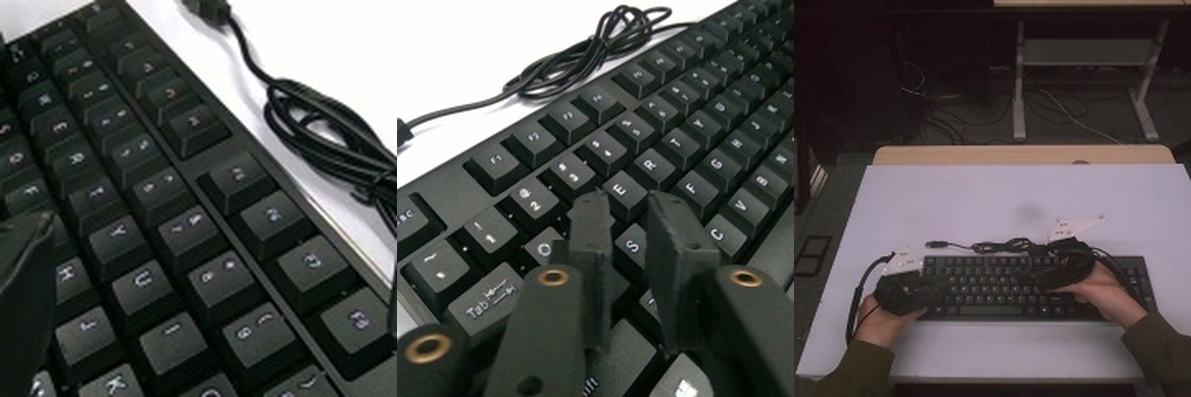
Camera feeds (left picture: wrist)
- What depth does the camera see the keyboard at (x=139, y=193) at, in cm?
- 17.1 centimeters
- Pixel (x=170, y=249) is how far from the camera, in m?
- 0.156 meters
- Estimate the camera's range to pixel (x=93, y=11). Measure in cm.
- 24.9 centimeters
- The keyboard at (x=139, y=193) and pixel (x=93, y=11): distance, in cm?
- 11.6 centimeters
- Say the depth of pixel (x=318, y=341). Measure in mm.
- 135 millimeters
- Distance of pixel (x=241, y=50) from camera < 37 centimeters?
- yep
